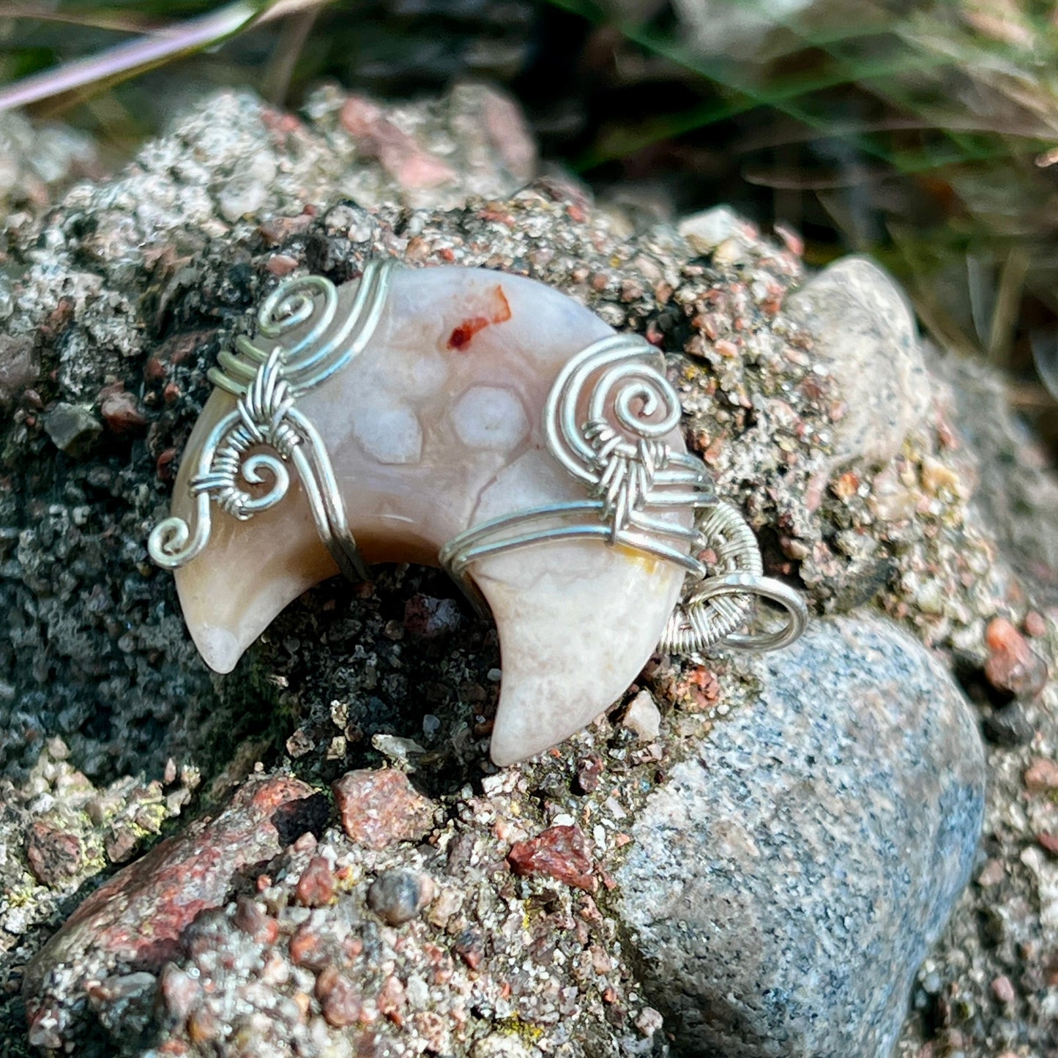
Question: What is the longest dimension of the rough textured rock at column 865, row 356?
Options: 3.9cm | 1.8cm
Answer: 1.8cm

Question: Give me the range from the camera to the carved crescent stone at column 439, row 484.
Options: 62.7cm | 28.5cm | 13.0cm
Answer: 13.0cm

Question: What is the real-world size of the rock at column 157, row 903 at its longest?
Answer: 2.5cm

